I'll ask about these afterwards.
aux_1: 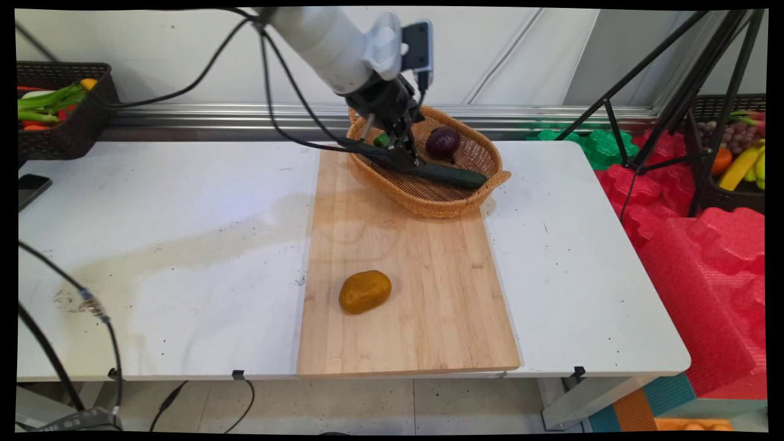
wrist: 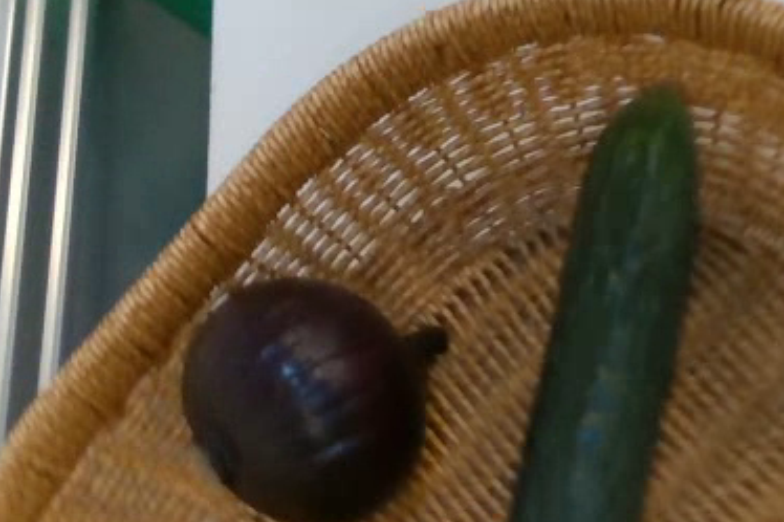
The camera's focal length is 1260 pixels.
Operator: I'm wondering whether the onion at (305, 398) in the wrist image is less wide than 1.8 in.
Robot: No.
